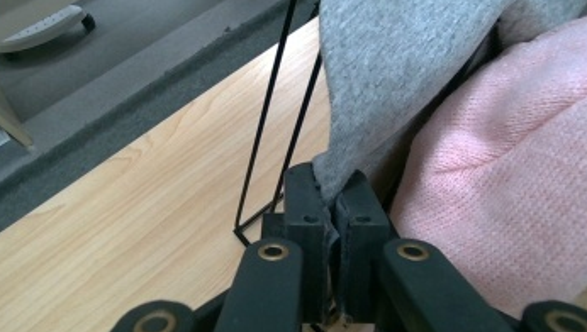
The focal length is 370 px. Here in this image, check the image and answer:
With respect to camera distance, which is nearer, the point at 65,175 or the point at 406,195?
the point at 406,195

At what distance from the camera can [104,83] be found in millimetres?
1326

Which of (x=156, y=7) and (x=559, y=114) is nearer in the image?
(x=559, y=114)

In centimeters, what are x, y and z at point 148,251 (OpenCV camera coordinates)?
(-11.5, 6.8, 28.5)

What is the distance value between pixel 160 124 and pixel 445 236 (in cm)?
31.7

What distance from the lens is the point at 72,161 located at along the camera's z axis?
3.725ft

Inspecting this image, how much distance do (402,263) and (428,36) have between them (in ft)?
0.190

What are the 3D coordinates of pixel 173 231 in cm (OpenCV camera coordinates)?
(-9.7, 5.3, 29.3)

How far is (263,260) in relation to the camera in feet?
0.227

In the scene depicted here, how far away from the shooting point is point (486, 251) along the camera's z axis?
0.328 feet

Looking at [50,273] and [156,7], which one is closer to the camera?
[50,273]

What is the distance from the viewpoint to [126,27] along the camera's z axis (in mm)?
1513

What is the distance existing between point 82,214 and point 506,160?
12.76 inches

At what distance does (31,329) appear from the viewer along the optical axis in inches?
10.26

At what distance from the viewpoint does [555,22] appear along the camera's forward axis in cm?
12.3

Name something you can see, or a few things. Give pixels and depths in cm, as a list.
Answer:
- grey fabric [399,63]: 9.1 cm
- pink hat [518,180]: 9.8 cm

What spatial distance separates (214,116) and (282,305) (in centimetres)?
32.2

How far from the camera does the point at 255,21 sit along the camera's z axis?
4.719 ft
